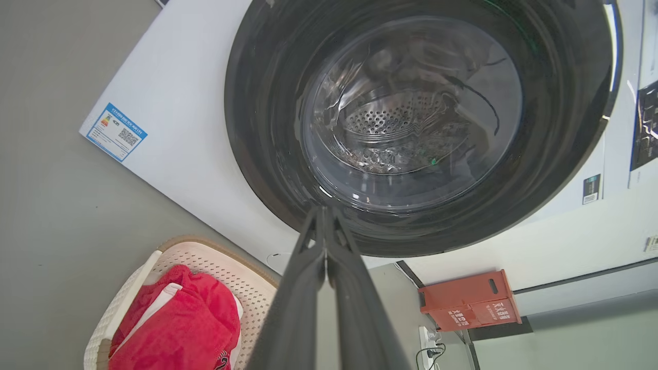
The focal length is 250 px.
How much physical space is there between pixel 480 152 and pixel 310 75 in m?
0.277

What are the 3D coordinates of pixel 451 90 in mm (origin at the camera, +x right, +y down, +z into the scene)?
(166, -117, 331)

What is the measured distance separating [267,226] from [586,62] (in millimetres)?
530

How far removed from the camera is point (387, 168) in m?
0.439

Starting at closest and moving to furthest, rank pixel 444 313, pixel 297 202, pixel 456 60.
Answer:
pixel 456 60, pixel 297 202, pixel 444 313

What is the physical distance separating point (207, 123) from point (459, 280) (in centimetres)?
153.9

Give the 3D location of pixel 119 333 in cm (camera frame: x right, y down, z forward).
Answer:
(-28.7, 21.6, 32.4)

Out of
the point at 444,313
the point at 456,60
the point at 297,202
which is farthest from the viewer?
the point at 444,313

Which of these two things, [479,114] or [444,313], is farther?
[444,313]

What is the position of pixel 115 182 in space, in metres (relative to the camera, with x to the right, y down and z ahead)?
(-0.399, 0.010, 0.455)

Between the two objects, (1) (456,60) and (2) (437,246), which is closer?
(1) (456,60)

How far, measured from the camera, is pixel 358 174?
0.438 meters

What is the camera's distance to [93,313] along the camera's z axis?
350 millimetres

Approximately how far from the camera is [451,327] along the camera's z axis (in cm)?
147.1

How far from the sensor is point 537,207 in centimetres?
36.7

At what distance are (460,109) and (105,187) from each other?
0.609m

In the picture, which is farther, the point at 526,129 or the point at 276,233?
the point at 276,233

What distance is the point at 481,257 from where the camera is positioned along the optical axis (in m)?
1.267

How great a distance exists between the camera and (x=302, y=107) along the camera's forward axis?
34.7 centimetres

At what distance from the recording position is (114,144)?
1.366 ft

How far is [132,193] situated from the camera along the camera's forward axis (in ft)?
1.543

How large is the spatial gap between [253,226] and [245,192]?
100mm

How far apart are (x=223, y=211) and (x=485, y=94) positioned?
1.607 feet
